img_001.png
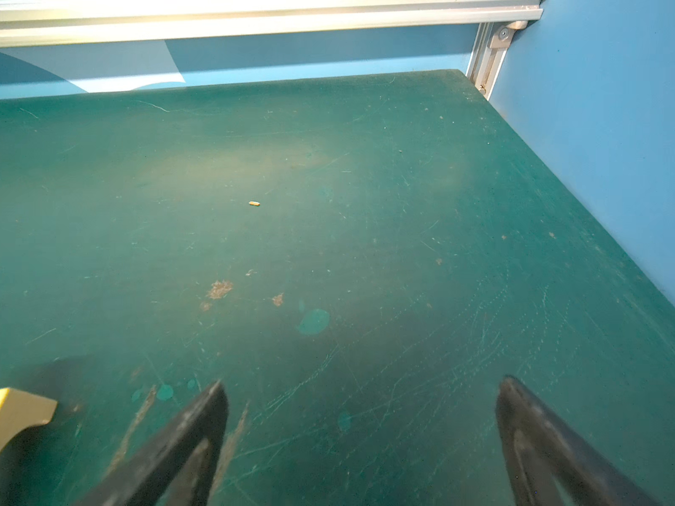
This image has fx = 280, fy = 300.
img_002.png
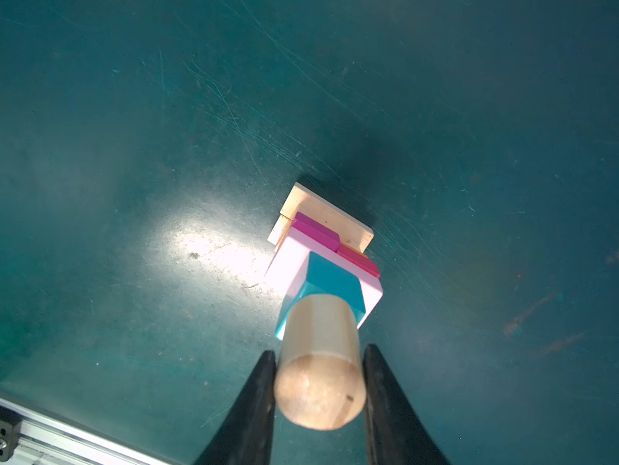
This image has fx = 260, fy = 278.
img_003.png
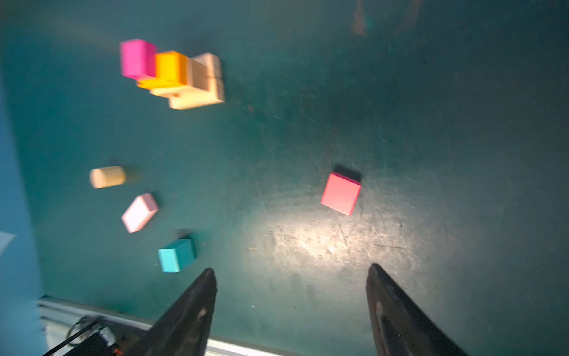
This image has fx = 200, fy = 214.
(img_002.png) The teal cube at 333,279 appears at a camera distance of 124 millimeters.
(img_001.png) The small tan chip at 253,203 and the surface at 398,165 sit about 135 millimeters from each other.
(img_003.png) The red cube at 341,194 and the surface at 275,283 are 139 millimeters apart.
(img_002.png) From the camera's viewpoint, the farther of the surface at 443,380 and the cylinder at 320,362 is the surface at 443,380.
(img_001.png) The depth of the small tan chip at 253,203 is 239 millimeters.
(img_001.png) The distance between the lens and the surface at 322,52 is 352 millimeters.
